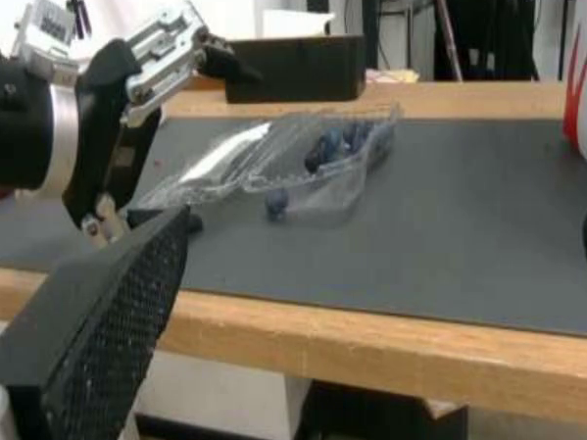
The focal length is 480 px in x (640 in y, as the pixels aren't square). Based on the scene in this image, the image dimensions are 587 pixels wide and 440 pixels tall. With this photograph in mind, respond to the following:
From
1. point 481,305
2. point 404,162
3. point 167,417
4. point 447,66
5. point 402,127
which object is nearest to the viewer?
point 481,305

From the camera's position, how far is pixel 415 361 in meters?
0.231

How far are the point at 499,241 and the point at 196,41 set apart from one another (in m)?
0.227

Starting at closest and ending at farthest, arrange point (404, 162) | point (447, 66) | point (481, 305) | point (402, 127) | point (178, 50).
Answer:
point (481, 305) < point (178, 50) < point (404, 162) < point (402, 127) < point (447, 66)

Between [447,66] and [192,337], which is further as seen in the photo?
[447,66]

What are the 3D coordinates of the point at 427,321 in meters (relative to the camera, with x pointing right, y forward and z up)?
(0.072, 0.248, -0.041)

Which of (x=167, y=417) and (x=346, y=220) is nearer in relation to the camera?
(x=346, y=220)

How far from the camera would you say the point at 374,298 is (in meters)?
0.273

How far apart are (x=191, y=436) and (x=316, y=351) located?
119.5cm

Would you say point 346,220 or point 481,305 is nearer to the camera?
point 481,305

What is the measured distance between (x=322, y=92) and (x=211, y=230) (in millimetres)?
430

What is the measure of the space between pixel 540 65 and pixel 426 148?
2.360m

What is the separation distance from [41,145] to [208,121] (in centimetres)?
43.6

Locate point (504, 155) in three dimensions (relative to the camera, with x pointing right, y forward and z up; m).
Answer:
(0.215, 0.459, 0.049)

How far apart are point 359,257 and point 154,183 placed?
0.850 feet

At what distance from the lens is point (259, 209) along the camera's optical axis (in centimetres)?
40.5

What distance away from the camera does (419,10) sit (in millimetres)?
1986

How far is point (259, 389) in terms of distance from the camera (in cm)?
122.8

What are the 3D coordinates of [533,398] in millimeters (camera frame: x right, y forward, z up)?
(112, 211, -63)

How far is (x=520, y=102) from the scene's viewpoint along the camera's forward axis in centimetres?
64.6

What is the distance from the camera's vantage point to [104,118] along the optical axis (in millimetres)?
300

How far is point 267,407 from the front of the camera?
123.3cm

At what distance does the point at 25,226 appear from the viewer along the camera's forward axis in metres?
0.434
